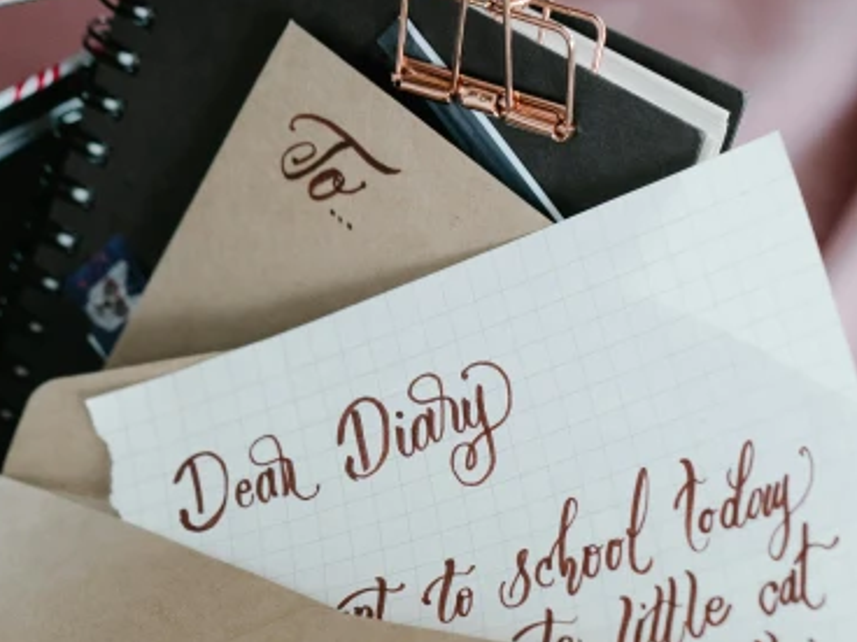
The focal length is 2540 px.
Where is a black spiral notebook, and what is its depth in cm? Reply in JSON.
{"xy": [208, 80], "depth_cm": 52.3}
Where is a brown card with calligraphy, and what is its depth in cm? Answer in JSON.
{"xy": [315, 210], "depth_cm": 48.8}
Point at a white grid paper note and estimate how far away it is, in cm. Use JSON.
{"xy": [557, 431], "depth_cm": 45.6}
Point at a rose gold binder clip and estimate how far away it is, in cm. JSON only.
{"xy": [511, 22], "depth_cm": 47.2}
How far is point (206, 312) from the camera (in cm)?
50.1
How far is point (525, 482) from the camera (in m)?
0.456
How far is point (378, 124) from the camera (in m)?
0.483
